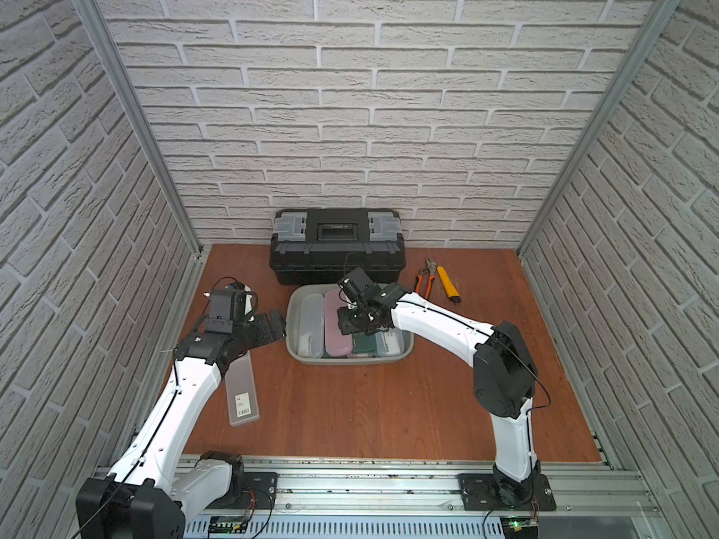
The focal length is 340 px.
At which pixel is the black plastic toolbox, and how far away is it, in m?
(344, 244), 0.998 m
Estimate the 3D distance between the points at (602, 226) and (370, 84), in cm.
70.0
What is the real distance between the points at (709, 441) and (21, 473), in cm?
123.6
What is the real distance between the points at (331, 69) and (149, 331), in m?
0.86
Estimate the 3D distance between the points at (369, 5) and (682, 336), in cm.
92.6
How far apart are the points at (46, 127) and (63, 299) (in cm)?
32.0
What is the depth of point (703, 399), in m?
0.64
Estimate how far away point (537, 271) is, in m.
1.19
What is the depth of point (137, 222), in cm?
91.8
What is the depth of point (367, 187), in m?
1.08
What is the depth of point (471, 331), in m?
0.55
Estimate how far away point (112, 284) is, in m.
0.82
